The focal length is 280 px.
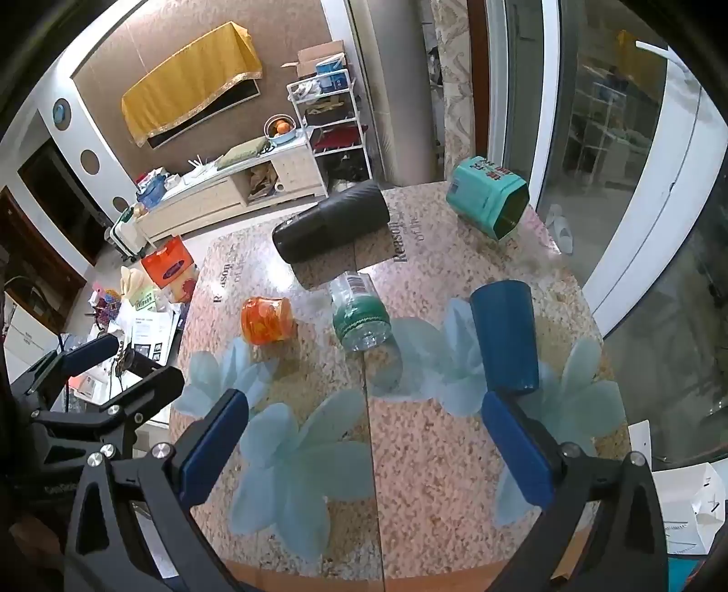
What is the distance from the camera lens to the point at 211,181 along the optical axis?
61.76 inches

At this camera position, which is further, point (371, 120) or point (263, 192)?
point (263, 192)

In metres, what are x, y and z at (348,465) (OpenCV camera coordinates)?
(-0.021, 0.173, 0.276)

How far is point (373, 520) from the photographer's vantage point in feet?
0.78

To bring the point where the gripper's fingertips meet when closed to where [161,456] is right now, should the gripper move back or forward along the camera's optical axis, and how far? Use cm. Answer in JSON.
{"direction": "back", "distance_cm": 6.9}

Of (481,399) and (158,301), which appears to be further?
(158,301)

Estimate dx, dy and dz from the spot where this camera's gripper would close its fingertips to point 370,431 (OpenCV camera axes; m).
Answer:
(0.003, 0.100, 0.163)

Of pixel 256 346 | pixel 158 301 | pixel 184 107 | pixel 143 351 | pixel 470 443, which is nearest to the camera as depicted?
pixel 470 443

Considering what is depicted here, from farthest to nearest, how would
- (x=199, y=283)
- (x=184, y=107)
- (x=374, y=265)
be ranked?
(x=184, y=107) → (x=199, y=283) → (x=374, y=265)

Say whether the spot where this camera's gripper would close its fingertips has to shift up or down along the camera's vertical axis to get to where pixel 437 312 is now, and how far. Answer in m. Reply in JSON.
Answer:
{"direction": "up", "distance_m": 0.033}

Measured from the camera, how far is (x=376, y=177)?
1.66 m

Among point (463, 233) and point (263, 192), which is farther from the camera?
point (263, 192)

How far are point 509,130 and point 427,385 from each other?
1.52 metres

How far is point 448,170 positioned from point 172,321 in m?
1.56

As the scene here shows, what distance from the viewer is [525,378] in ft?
0.77

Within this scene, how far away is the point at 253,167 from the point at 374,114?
3.145ft

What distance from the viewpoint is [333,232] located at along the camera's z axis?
0.40 metres

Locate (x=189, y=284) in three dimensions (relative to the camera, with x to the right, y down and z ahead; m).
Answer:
(-0.619, -0.089, 0.829)

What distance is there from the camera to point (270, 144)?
1.51 metres

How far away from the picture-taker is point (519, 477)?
7.2cm

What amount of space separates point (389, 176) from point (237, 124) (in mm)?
1178

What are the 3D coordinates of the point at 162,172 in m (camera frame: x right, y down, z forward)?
(-1.693, -1.137, 1.642)

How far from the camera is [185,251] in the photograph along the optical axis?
2.613ft

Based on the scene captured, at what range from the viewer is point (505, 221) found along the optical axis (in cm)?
36.4

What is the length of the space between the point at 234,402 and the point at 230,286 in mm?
410

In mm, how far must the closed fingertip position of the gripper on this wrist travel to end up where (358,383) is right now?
202

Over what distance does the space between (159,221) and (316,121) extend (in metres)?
1.59
